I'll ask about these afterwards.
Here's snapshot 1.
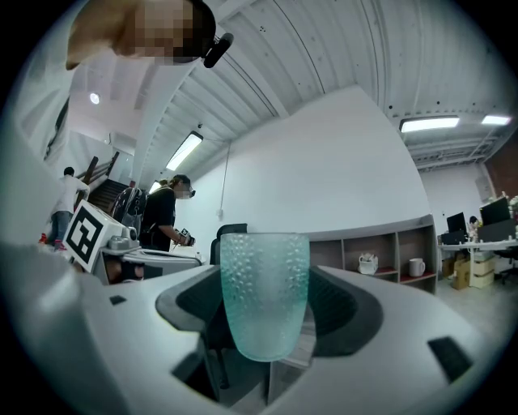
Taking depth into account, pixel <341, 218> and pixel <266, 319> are 0.8 metres apart.
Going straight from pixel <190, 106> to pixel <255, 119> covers 1.0 metres.
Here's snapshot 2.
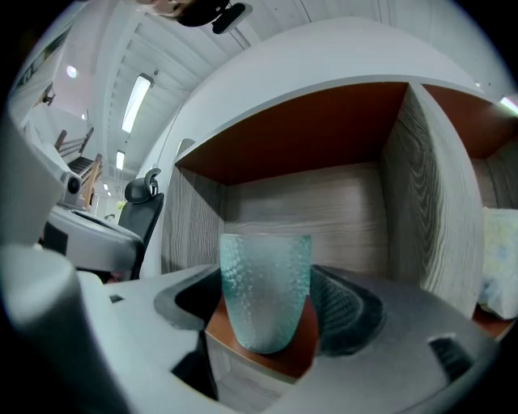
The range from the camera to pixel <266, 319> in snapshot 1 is 0.1 metres.
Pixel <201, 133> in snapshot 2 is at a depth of 0.5 metres.
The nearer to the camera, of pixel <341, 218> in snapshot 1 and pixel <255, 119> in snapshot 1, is pixel <341, 218> in snapshot 1.
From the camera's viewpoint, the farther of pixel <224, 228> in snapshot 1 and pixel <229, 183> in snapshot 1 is pixel <229, 183> in snapshot 1.
